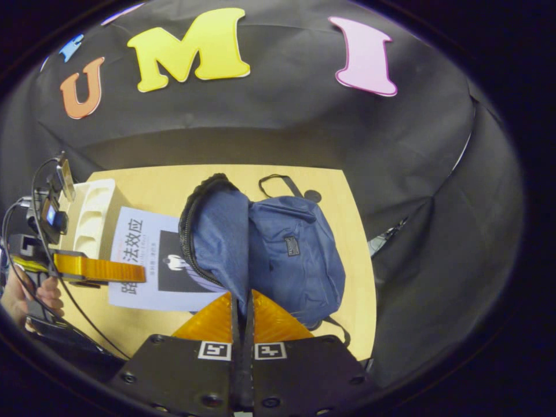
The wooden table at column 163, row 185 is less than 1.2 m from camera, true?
Yes

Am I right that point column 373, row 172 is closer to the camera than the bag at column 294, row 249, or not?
No

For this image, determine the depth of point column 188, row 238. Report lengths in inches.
Close to 5.5 in.

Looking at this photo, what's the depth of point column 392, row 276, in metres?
Looks like 0.745 m.

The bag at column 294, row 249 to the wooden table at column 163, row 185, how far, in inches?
Looks like 19.3 in.

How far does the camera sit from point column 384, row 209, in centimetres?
The camera is 73.6 cm from point column 384, row 209.

